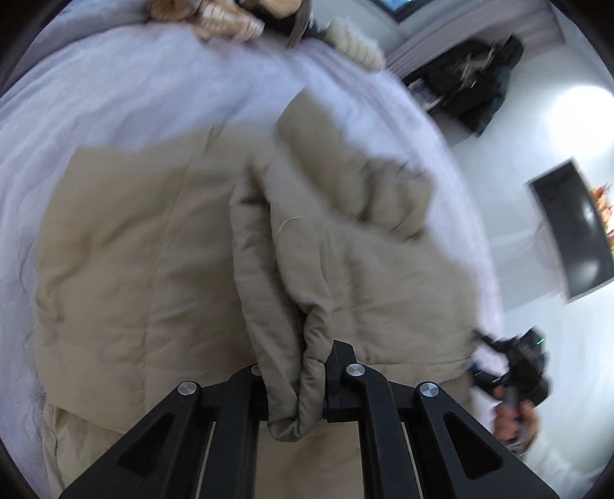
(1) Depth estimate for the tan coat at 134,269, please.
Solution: Approximately 10 centimetres
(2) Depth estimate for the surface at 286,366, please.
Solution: Approximately 8 centimetres
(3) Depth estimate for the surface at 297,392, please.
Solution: Approximately 8 centimetres
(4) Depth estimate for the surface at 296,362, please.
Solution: Approximately 8 centimetres
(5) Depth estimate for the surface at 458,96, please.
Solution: Approximately 101 centimetres
